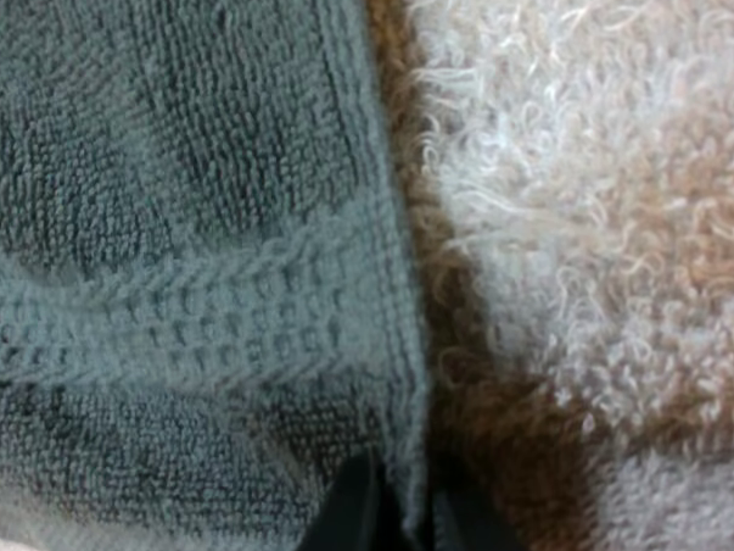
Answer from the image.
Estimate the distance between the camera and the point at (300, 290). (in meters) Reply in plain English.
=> The camera is separated from the point at (300, 290) by 0.123 m.
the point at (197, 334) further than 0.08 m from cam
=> Yes.
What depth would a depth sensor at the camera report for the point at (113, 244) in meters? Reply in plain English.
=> The camera depth at the point at (113, 244) is 0.140 m.
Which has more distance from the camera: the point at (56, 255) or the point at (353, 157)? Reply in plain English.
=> Of the two, the point at (353, 157) and the point at (56, 255), the farther is the point at (56, 255).
